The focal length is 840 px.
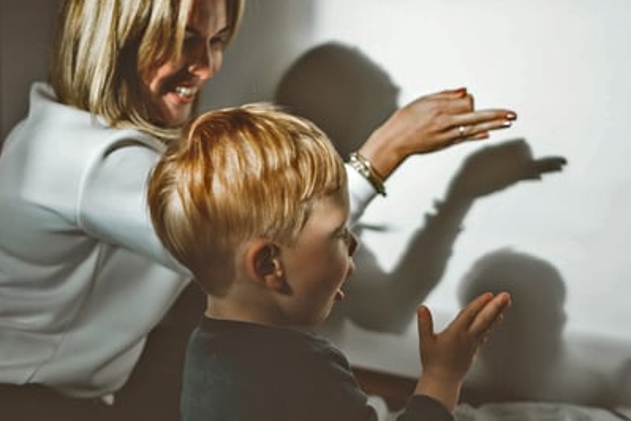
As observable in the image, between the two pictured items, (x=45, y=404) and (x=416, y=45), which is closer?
(x=45, y=404)

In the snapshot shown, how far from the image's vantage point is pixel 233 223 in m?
0.61

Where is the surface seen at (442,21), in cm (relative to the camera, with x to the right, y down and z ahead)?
(14, -22, 98)

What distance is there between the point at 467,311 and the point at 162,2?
1.27 feet

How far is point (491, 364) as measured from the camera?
1.05 m

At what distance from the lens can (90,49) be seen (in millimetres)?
778

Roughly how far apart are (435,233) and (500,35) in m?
0.24

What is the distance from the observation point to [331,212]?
606 millimetres

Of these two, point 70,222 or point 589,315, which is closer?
point 70,222

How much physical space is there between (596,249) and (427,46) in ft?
1.04

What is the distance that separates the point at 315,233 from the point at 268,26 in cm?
42

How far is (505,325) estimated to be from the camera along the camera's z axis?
1041mm

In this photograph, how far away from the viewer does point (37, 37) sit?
103 centimetres

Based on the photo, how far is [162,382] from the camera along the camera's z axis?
0.91m

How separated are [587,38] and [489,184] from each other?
20 centimetres

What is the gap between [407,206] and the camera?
1.02 metres

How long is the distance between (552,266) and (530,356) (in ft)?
0.38

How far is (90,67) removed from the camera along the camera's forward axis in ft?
2.56

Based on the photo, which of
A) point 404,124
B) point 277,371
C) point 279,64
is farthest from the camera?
point 279,64

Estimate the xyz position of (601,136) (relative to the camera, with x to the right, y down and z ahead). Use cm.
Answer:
(33, -8, 98)

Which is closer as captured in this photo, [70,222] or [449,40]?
[70,222]

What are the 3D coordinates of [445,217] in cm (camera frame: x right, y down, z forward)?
(16, 1, 103)

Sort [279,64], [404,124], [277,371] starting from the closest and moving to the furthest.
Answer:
[277,371] < [404,124] < [279,64]
